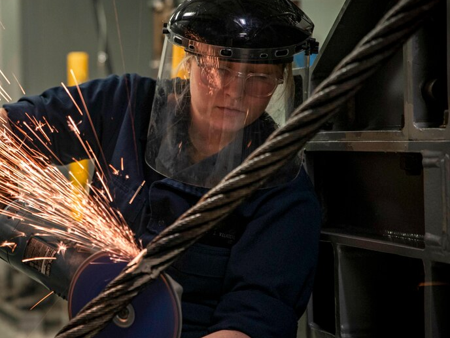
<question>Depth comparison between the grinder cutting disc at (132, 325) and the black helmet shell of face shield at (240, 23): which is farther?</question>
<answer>the black helmet shell of face shield</answer>
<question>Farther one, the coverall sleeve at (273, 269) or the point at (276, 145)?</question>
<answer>the coverall sleeve at (273, 269)</answer>
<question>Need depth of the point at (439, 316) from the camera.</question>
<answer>about 1.49 meters</answer>
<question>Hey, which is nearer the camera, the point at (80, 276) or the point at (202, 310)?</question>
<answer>the point at (80, 276)</answer>
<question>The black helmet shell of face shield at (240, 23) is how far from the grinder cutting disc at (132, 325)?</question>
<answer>about 0.57 meters</answer>
